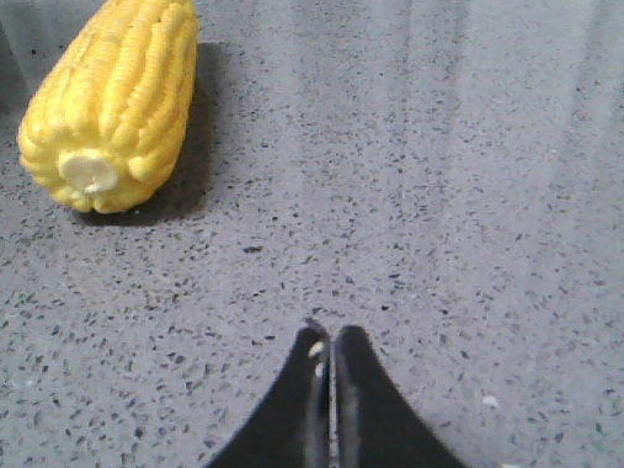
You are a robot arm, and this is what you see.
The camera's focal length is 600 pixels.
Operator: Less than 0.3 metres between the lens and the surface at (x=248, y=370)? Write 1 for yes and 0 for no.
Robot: 1
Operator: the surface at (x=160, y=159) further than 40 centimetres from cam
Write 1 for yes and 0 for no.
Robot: 0
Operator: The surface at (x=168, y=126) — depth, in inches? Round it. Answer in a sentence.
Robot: Along the camera's viewing axis, the surface at (x=168, y=126) is 8 inches out.
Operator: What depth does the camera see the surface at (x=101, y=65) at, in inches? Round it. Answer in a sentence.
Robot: From where the picture was taken, the surface at (x=101, y=65) is about 8 inches away.
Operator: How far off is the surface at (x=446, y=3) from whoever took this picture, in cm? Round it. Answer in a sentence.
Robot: The estimated depth of the surface at (x=446, y=3) from the camera is 38 centimetres.
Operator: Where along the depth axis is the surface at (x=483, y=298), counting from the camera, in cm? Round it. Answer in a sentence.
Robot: The estimated depth of the surface at (x=483, y=298) from the camera is 18 centimetres.
